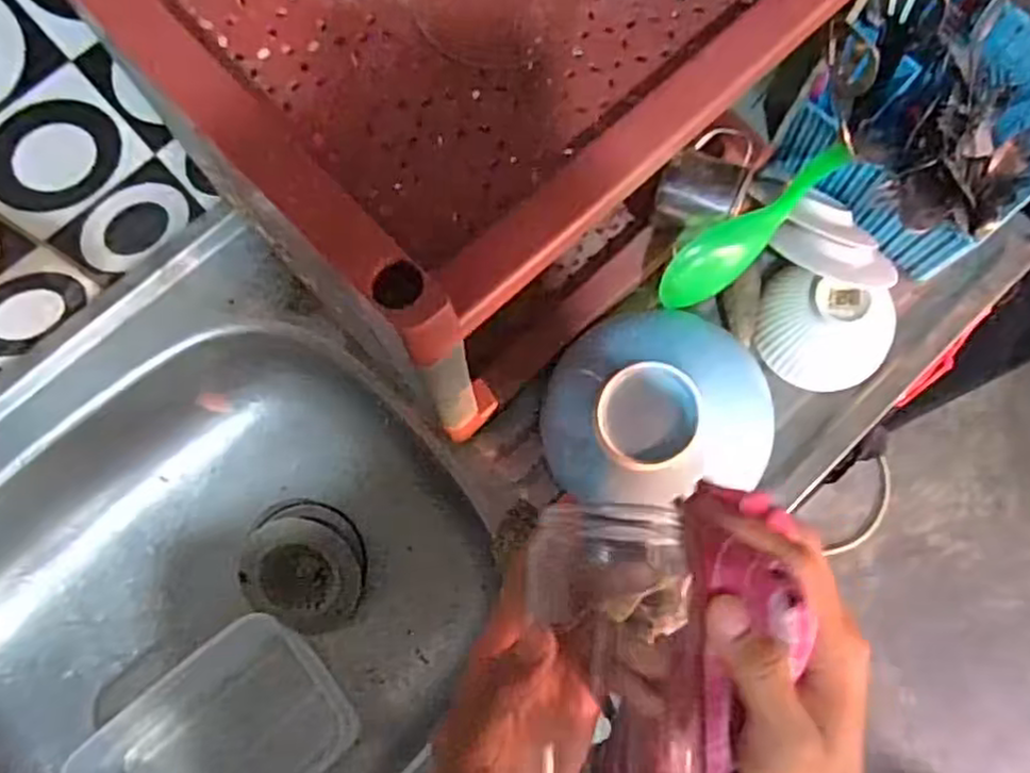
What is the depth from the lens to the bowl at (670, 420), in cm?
52.8
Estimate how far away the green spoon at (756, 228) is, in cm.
52.9
